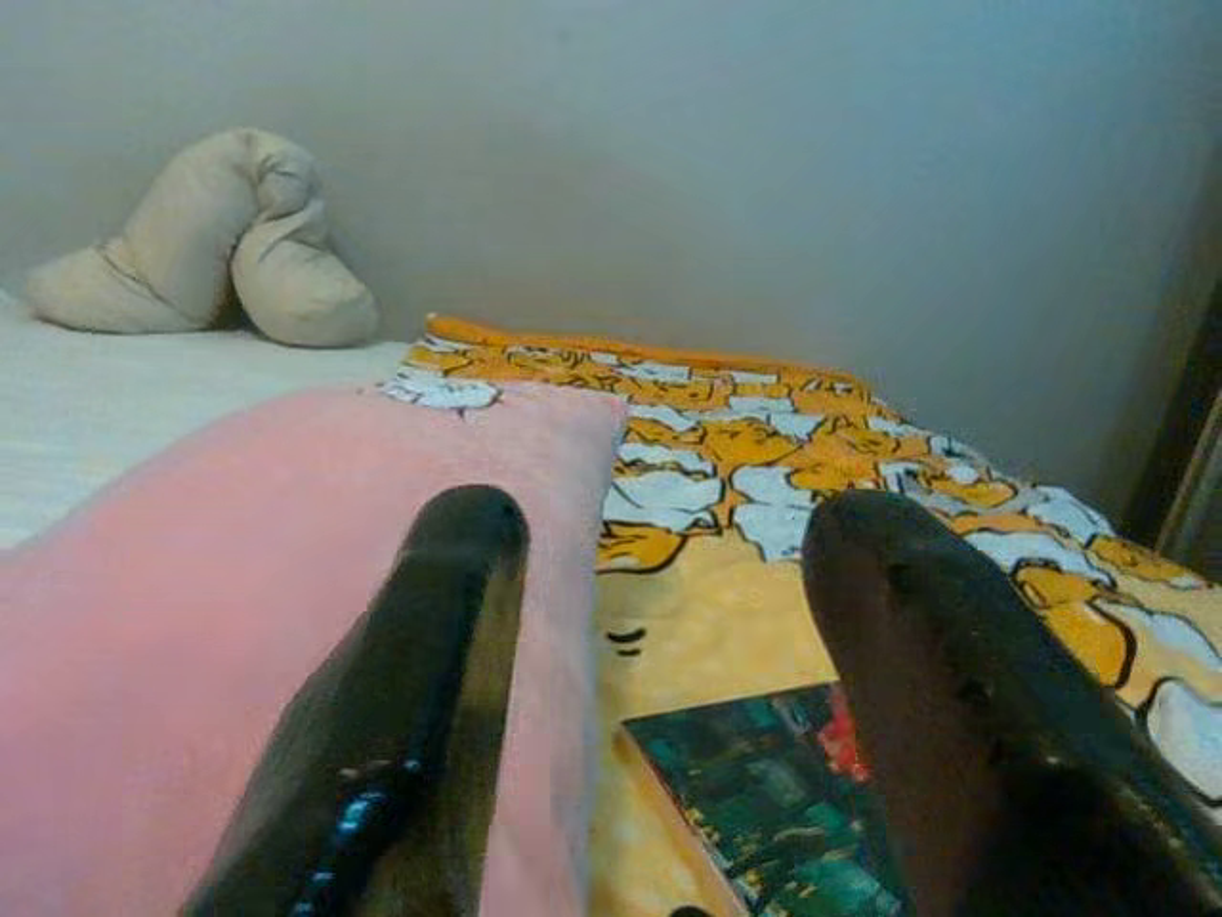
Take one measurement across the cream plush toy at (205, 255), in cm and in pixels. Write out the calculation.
Actual size ≈ 27.7 cm
Endpoints: (200, 326), (214, 136)
Size in the image = √((214 − 200)² + (326 − 136)²) = 191 px
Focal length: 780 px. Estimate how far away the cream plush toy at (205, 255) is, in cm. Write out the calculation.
Depth = focal length × actual size ÷ size in the image = 780 × 27.7 ÷ 191 = 113.1 cm
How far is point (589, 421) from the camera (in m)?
0.448
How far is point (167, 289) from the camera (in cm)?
111.4
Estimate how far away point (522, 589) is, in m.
0.104
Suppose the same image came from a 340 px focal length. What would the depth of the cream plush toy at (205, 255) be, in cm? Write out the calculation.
Depth = focal length × actual size ÷ size in the image = 340 × 27.7 ÷ 191 = 49.3 cm
